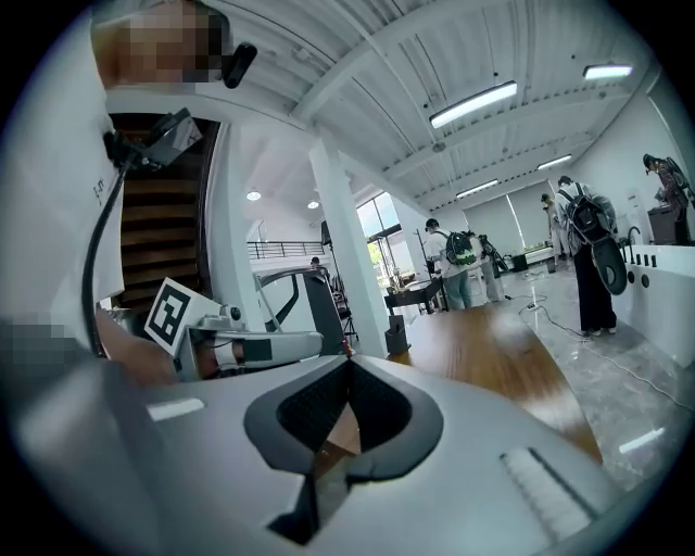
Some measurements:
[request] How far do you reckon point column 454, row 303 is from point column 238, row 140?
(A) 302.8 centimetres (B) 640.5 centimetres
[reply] (A) 302.8 centimetres
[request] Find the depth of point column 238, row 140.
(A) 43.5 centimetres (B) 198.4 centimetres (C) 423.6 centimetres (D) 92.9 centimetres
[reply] (D) 92.9 centimetres
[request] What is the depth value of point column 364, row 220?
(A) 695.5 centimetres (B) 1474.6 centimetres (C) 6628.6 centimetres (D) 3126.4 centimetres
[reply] (A) 695.5 centimetres
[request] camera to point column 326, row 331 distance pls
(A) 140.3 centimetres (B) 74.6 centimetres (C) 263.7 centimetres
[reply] (A) 140.3 centimetres
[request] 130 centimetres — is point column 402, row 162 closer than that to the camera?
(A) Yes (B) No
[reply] (B) No
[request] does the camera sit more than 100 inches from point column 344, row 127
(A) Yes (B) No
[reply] (B) No
